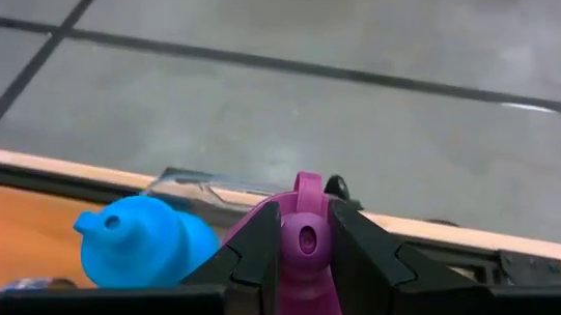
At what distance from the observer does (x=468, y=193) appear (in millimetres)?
1323

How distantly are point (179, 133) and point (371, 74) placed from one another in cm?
94.2

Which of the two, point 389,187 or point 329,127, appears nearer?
point 389,187

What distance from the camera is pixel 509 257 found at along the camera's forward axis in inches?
12.58

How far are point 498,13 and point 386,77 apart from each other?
2.902 feet

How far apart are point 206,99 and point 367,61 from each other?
81.0cm

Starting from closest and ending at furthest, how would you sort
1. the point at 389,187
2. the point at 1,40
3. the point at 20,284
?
the point at 20,284, the point at 389,187, the point at 1,40

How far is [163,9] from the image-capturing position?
72.24 inches

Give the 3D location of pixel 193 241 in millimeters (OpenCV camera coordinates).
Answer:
(-47, 45, 179)

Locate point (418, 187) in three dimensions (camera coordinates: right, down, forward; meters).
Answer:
(0.543, 0.117, 1.329)

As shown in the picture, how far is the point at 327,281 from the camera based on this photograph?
10.0cm

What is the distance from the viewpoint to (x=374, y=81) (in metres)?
1.616

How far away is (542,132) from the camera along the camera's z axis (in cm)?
149.1

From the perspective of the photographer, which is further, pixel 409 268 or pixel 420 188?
pixel 420 188

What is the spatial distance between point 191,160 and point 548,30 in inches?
79.34

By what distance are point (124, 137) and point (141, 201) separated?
1357 millimetres

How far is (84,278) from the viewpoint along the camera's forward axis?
0.315 m

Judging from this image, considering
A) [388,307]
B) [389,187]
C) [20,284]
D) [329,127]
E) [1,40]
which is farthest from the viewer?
[1,40]

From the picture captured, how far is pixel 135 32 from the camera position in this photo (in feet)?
5.686

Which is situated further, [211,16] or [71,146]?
[211,16]

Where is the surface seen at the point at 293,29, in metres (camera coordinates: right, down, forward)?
(0.071, -0.675, 1.789)

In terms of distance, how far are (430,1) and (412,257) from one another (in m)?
2.254

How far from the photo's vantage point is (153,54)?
1652 millimetres
